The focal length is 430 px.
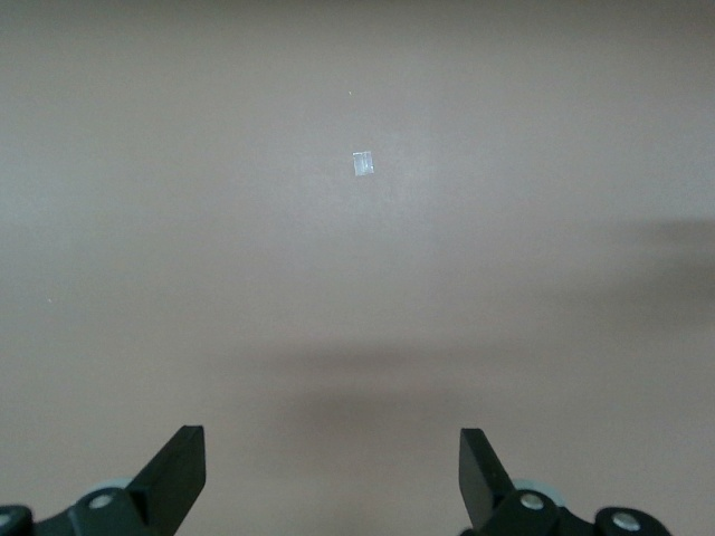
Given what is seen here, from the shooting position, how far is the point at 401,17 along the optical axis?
0.538 meters

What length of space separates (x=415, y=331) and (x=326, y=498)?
0.272 metres

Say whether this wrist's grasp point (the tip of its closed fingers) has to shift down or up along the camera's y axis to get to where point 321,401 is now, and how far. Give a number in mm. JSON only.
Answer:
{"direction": "down", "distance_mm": 115}

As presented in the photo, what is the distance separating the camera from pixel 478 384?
58.3cm

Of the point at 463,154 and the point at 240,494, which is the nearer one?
the point at 463,154

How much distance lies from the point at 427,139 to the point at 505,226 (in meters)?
0.151

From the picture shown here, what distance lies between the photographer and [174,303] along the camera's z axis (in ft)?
1.936

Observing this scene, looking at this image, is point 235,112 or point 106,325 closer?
point 235,112

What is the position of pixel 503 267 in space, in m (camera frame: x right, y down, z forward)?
(0.186, -0.007, 0.565)

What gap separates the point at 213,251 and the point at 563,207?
46.2 cm

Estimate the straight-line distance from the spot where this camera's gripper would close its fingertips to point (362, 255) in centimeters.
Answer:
41.7

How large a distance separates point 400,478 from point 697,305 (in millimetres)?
457

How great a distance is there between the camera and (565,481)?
590 millimetres

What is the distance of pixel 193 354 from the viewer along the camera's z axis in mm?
596

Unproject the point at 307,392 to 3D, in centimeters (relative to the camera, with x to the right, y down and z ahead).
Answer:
(-7.3, 16.4, 59.5)

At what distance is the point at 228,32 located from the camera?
0.549 meters

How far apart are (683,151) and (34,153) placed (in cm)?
84.5

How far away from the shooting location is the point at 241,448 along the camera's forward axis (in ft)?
1.992

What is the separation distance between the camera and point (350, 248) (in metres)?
0.572

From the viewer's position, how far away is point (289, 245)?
0.575m

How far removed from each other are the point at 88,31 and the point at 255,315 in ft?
1.400

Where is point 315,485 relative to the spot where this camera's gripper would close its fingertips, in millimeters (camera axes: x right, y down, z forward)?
(-54, 237, 443)

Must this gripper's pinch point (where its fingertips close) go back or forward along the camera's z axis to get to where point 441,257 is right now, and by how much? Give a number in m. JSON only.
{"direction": "forward", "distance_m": 0.403}

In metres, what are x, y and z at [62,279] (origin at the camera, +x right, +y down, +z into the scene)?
(-0.413, 0.010, 0.593)

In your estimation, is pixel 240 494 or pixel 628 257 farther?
pixel 240 494
